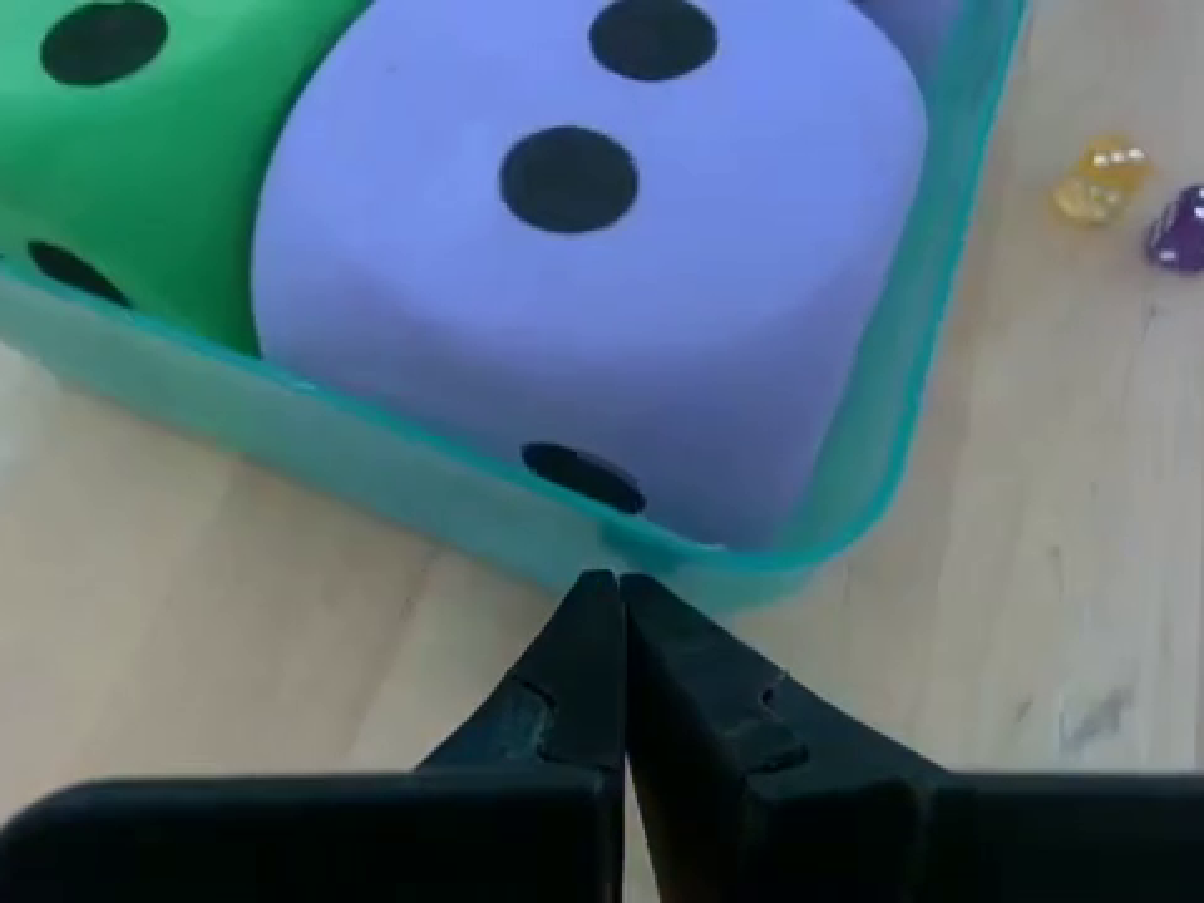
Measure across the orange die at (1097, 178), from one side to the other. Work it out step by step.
True size ≈ 1.5 cm
Edge pixels: (1077, 163), (1130, 202)
Size in the image = √((1130 - 1077)² + (202 - 163)²) = 66 px
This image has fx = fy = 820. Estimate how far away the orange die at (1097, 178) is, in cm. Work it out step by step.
Depth = focal length × true size / size in the image = 820 × 1.5 / 66 = 18.6 cm
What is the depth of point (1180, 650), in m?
0.15
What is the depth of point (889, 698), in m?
0.15
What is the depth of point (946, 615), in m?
0.15
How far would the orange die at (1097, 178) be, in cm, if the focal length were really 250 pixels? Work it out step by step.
Depth = focal length × true size / size in the image = 250 × 1.5 / 66 = 5.7 cm
